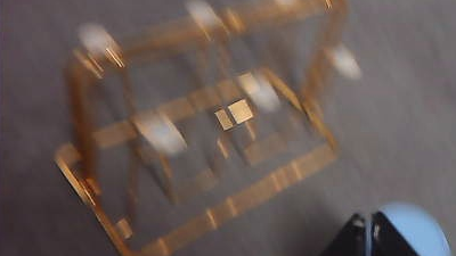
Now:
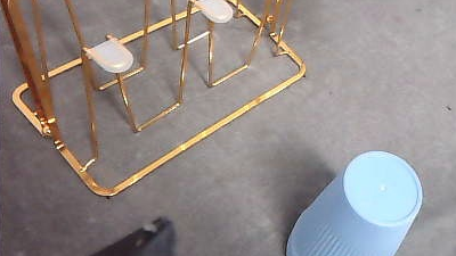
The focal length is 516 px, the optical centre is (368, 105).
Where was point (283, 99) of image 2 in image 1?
[313, 175]
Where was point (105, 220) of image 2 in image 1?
out of view
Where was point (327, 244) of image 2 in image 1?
out of view
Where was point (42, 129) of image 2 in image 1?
[86, 193]
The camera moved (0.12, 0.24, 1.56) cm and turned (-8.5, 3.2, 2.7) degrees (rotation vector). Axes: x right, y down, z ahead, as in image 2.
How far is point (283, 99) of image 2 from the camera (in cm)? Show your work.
Same point in image 1: (313, 175)
Lens distortion: small
Corrected for the turn = (313, 175) rotated by (8.5, -3.2, -2.7) degrees = (286, 101)
Disparity in x = 286 − 283 = 3 px, too small to triangulate
Depth ≈ 52.2 cm
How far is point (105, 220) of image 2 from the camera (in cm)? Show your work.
Same point in image 1: out of view, so can't triangulate
Depth ≈ 40.4 cm
